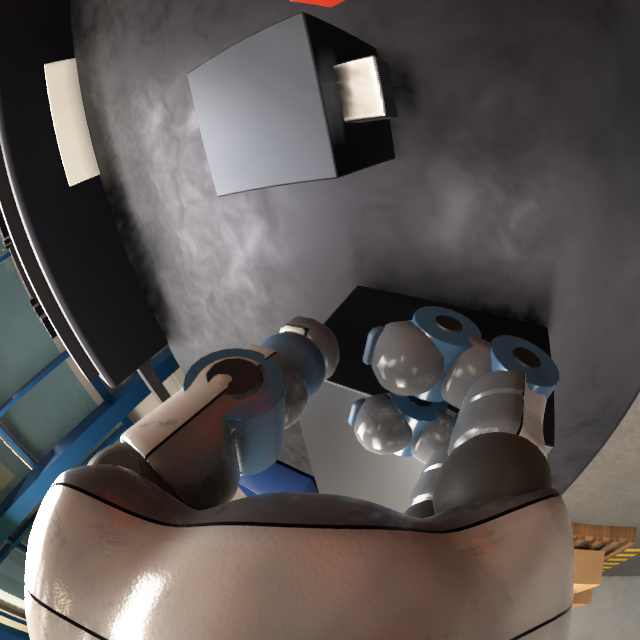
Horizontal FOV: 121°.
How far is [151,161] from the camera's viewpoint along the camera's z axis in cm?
44.6

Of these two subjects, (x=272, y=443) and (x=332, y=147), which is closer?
(x=272, y=443)

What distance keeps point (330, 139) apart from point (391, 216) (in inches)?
6.18

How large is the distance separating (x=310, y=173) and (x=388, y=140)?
4.58 inches

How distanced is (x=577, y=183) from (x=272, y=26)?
276 millimetres

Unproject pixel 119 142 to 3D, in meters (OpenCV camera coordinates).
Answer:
(-0.421, -0.373, 0.463)

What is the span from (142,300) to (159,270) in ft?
0.61

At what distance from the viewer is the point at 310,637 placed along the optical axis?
17 mm

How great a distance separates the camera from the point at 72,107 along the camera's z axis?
1.426 feet

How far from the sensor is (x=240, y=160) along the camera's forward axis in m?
0.21

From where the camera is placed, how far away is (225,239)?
460mm

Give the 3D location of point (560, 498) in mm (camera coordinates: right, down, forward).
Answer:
(39, 29, 32)

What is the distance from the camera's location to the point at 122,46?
313 mm

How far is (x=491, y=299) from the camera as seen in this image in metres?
0.30

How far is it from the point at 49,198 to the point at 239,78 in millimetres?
664

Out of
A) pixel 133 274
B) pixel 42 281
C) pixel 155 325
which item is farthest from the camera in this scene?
pixel 155 325

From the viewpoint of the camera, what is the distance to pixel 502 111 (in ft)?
0.62

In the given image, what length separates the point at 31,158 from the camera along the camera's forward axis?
15.65 inches

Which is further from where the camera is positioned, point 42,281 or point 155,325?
point 155,325

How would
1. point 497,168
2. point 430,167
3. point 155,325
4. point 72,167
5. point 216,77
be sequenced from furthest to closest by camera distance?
point 155,325, point 72,167, point 430,167, point 497,168, point 216,77

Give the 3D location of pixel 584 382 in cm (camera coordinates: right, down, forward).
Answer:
(33.1, 7.8, 27.2)

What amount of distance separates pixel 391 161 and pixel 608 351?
0.33 meters

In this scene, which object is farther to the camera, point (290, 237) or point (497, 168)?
point (290, 237)
